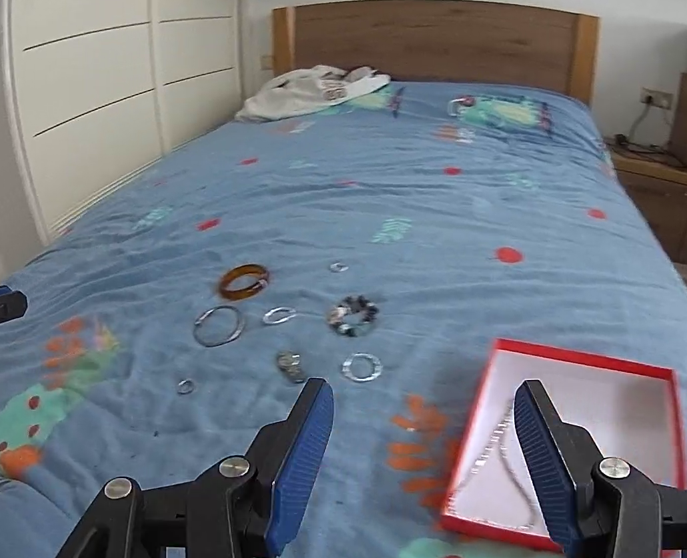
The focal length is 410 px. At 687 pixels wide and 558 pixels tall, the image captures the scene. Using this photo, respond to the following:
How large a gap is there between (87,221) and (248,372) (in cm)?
77.0

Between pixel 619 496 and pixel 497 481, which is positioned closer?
pixel 619 496

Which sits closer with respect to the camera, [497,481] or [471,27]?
[497,481]

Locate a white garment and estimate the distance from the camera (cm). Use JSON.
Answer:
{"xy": [315, 91], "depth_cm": 151.5}

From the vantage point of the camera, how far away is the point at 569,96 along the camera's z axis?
1.49 m

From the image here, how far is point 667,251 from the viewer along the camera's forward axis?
1.38 meters

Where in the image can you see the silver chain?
(501, 455)

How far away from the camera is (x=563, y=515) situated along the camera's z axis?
6.3cm

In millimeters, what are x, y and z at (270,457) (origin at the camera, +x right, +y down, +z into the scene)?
(-17, 39, 83)

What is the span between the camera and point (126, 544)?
56mm

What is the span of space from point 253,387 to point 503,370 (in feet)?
0.89

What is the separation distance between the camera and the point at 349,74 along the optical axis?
1546 millimetres

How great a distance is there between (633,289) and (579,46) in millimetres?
1461

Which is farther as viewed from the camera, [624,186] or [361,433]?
[624,186]

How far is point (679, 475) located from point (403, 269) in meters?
0.45

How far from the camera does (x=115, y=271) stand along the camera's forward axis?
65.5 cm

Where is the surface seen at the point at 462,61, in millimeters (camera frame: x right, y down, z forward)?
(494, -986, 1605)

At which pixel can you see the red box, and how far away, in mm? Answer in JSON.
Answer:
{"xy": [581, 361], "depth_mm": 368}

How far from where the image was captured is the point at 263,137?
130.3 centimetres

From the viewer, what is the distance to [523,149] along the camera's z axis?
1076 mm
